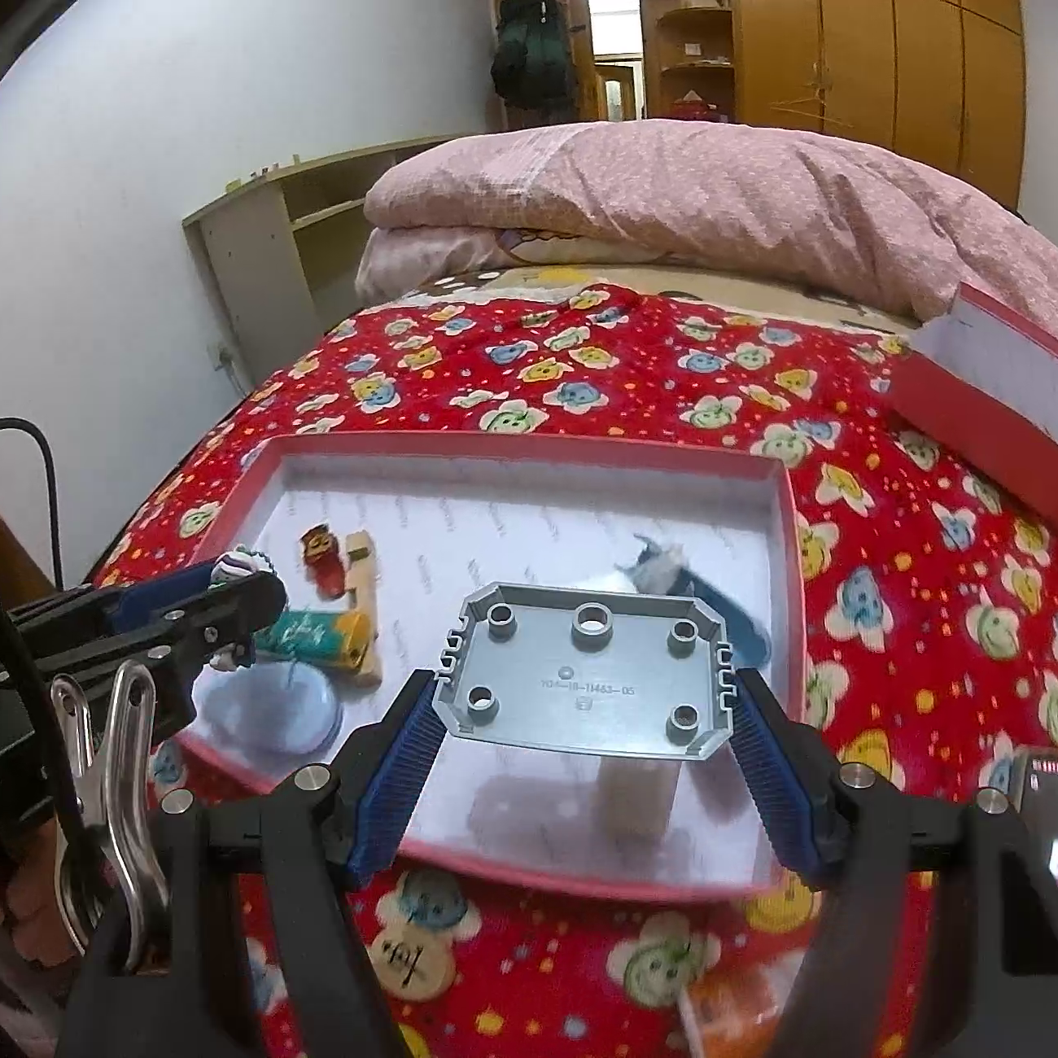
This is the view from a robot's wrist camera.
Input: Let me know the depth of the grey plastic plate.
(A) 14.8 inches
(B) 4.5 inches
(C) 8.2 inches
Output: (B)
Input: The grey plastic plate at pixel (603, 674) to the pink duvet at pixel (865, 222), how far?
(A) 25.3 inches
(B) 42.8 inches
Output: (A)
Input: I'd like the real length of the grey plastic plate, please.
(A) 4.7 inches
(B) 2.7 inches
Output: (B)
